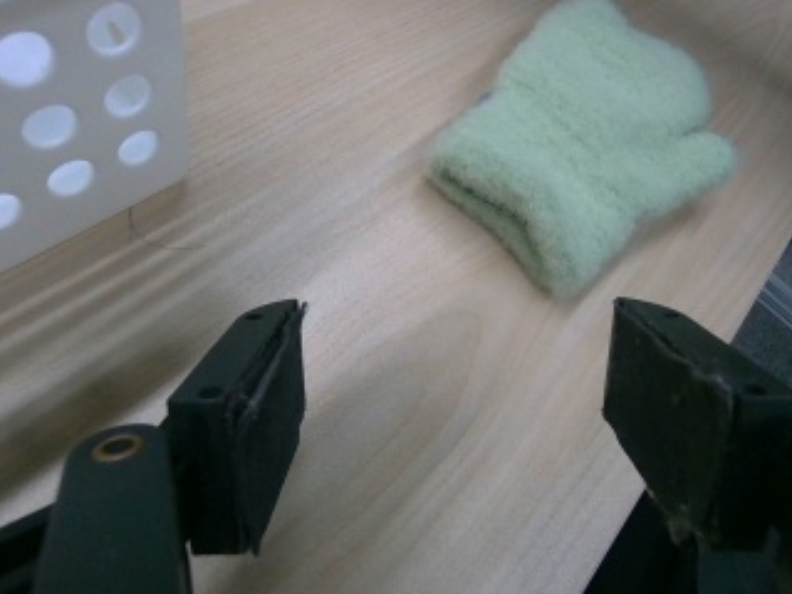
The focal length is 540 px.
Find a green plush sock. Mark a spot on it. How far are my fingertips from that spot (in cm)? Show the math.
Where the fingertips would meet: at (461, 333), depth ≈ 11.4 cm
Green plush sock: at (577, 154), depth ≈ 17.1 cm
Ahead = object depth - fingertip depth = 17.1 - 11.4 = 5.7 cm
Right of the fingertips ≈ 4.2 cm
Down from the fingertips ≈ -5.3 cm
Straight-line distance = sqrt(ahead^2 + right^2 + down^2) = sqrt(5.7^2 + 4.2^2 + (-5.3)^2) = 8.8 cm
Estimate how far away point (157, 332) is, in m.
0.122
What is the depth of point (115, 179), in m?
0.118
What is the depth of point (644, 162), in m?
0.177
